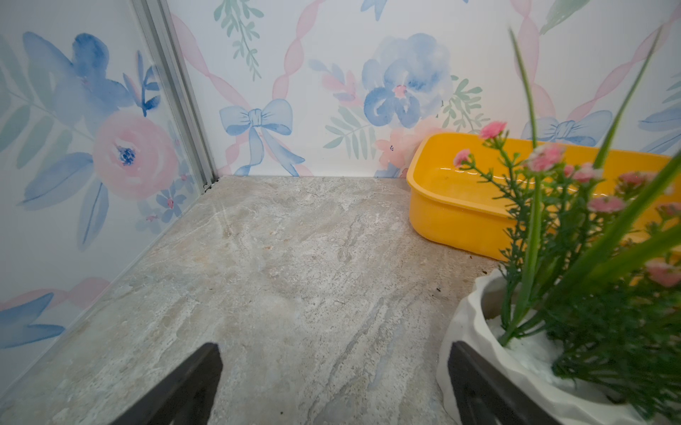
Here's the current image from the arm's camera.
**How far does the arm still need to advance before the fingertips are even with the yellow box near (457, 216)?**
6.7 inches

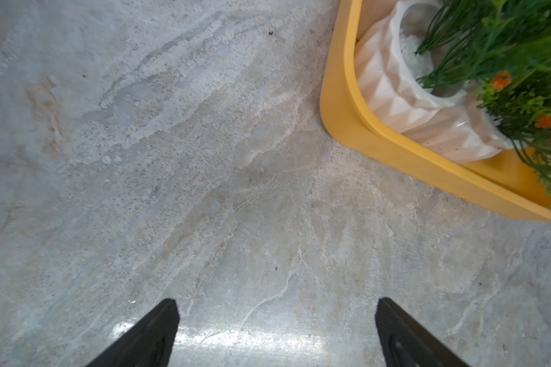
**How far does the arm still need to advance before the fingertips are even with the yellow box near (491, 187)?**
3.7 inches

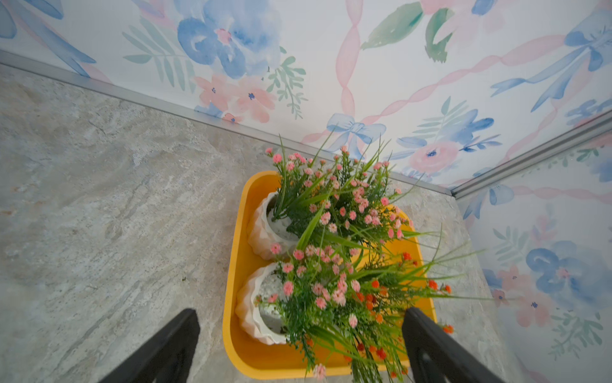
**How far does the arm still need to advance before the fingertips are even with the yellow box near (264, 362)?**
2.9 inches

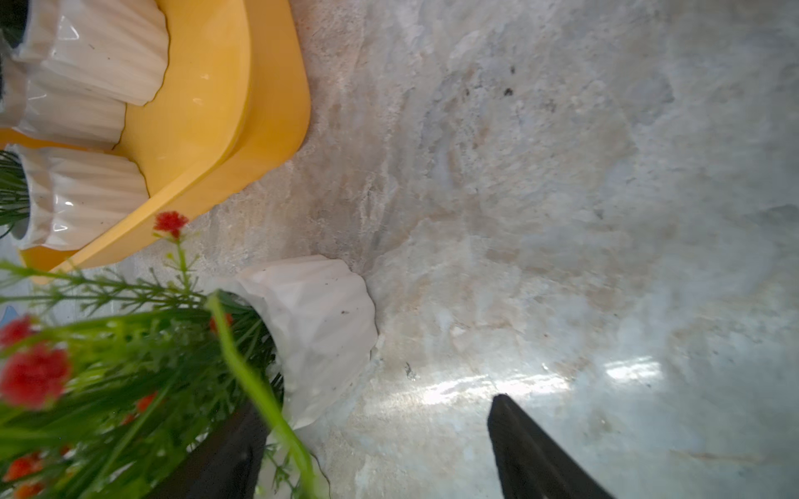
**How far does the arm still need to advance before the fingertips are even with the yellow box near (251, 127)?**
4.3 inches

